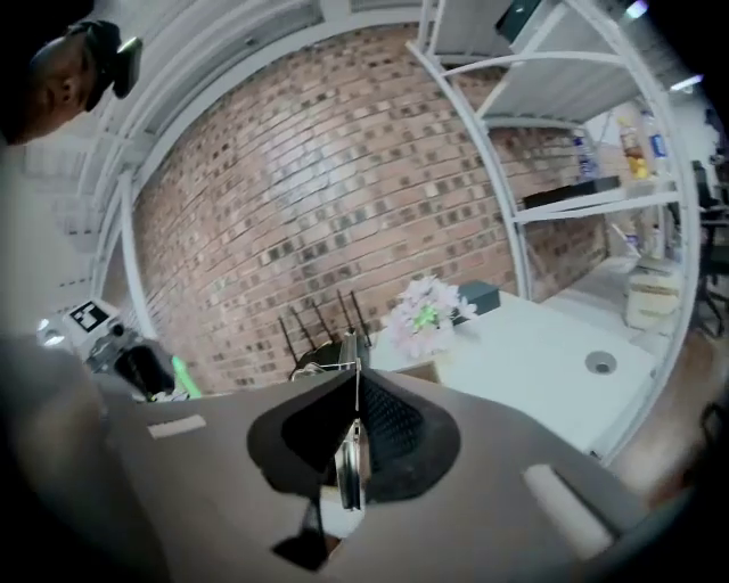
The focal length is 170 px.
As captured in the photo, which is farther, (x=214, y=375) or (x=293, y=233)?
(x=214, y=375)

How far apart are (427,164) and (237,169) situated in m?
0.847

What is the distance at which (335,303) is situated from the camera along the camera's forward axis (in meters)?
0.680

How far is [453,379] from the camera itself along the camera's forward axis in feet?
1.026

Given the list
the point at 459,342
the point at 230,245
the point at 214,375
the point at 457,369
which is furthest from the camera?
the point at 214,375

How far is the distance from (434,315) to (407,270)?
1.059ft

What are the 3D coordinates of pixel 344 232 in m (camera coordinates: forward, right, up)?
(0.628, -0.067, 0.202)

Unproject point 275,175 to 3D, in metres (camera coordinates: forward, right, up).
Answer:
(0.610, -0.369, 0.468)

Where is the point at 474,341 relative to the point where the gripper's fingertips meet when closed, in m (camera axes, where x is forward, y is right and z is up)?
(0.285, 0.299, -0.089)

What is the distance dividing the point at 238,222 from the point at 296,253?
1.111 feet

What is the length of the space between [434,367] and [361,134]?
79.1cm

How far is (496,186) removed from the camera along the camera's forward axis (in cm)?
49.1

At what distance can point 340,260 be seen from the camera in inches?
25.52

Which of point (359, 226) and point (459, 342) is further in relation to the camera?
point (359, 226)

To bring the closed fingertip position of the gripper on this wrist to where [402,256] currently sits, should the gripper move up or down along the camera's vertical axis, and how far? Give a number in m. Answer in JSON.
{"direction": "up", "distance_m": 0.163}

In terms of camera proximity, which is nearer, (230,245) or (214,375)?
(230,245)

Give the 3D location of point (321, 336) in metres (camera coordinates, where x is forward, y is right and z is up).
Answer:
(0.711, -0.173, -0.214)

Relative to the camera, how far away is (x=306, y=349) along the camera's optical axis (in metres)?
0.728

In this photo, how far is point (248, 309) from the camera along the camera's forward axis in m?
0.724

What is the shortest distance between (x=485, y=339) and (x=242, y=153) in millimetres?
1202

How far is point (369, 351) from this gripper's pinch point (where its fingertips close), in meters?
0.479

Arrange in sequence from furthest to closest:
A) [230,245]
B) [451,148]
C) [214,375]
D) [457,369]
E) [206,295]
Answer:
1. [214,375]
2. [206,295]
3. [230,245]
4. [451,148]
5. [457,369]

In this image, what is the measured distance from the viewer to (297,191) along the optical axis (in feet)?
2.020

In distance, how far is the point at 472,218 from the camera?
22.32 inches

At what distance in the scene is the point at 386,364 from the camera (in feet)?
1.475

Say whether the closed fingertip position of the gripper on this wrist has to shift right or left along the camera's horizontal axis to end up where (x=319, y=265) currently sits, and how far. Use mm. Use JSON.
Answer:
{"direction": "left", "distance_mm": 161}

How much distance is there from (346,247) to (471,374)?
0.550m
